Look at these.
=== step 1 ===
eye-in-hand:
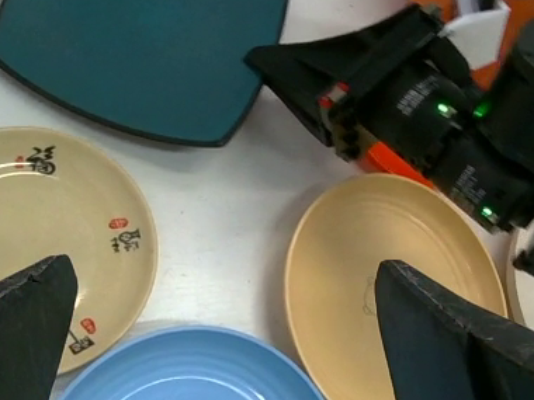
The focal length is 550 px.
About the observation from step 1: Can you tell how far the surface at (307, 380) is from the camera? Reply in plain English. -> Relative to the camera, the surface at (307, 380) sits at a depth of 0.351 m.
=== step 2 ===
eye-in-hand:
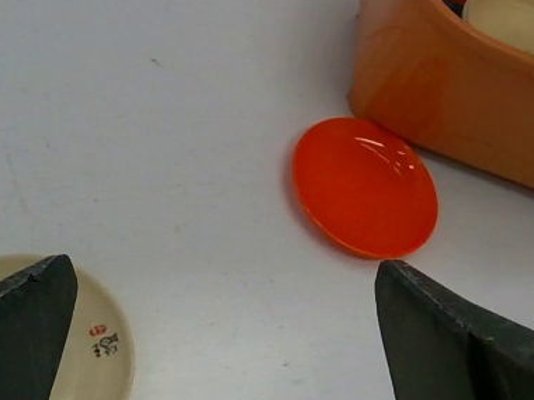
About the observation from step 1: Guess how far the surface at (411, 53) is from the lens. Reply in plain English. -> The picture puts the surface at (411, 53) at a depth of 0.338 m.
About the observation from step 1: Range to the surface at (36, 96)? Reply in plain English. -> The surface at (36, 96) lies at roughly 0.361 m from the camera.
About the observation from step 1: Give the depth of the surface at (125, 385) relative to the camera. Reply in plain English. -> Seen from the camera, the surface at (125, 385) lies at a depth of 0.317 m.
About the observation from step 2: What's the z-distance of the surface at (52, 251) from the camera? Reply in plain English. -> The surface at (52, 251) is at a depth of 0.406 m.
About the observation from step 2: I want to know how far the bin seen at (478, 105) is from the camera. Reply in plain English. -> The scene depth at the bin seen at (478, 105) is 0.496 m.
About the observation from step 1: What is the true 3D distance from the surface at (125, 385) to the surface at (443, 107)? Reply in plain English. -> distance from the surface at (125, 385) to the surface at (443, 107) is roughly 0.247 m
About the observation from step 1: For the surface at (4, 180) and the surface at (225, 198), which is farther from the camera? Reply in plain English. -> In terms of distance to the camera, between the surface at (4, 180) and the surface at (225, 198) the larger belongs to the surface at (225, 198).
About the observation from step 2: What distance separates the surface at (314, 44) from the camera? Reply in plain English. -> The depth of the surface at (314, 44) is 0.616 m.
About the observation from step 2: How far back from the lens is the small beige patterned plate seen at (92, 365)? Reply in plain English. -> The small beige patterned plate seen at (92, 365) is at a depth of 0.373 m.
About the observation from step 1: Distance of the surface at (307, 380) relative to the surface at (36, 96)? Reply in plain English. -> The 3D distance between the surface at (36, 96) and the surface at (307, 380) comes to 0.258 m.
